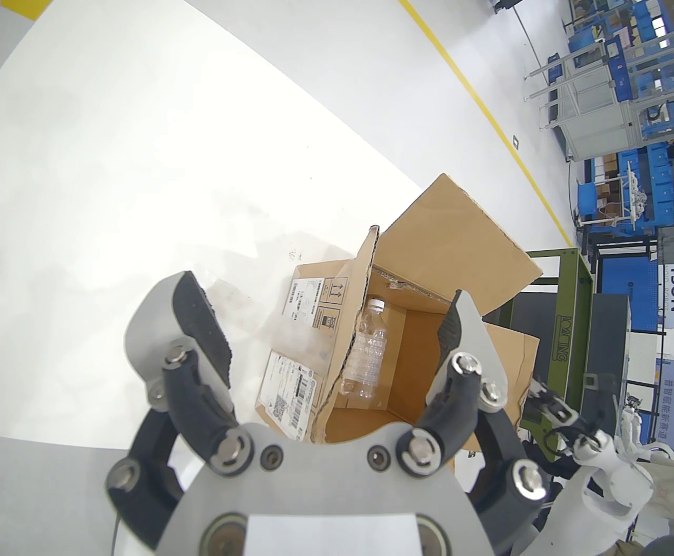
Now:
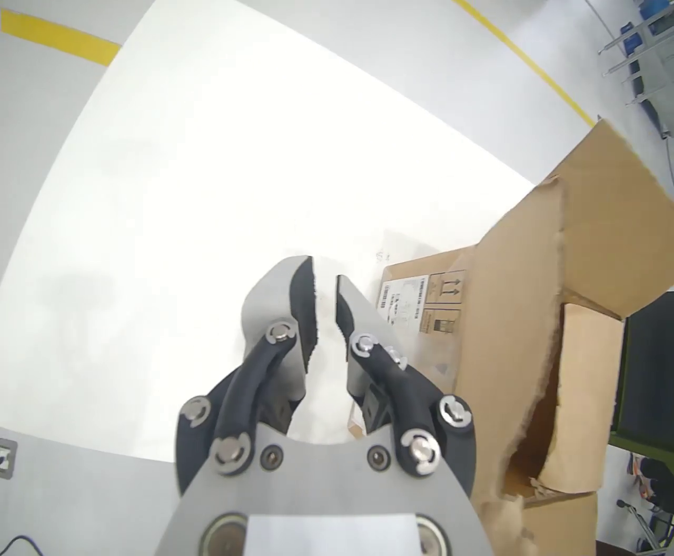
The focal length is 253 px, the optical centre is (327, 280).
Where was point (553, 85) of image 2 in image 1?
[480, 103]
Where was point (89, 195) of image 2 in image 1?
out of view
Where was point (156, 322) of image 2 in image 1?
[57, 313]
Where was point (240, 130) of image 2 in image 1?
[156, 122]
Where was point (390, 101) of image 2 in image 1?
[313, 111]
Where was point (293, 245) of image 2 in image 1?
[207, 241]
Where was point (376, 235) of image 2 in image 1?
[289, 236]
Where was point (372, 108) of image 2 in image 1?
[295, 115]
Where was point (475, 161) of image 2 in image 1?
[386, 176]
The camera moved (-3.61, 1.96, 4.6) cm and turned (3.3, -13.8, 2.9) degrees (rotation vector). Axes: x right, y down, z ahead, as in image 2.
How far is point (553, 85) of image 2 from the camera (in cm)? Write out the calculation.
Match in image 1: (480, 103)
Lens distortion: too large to triangulate
Estimated depth: about 172.7 cm
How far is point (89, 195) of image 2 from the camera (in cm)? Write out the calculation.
Match in image 1: out of view, so can't triangulate
Estimated depth: about 25.7 cm
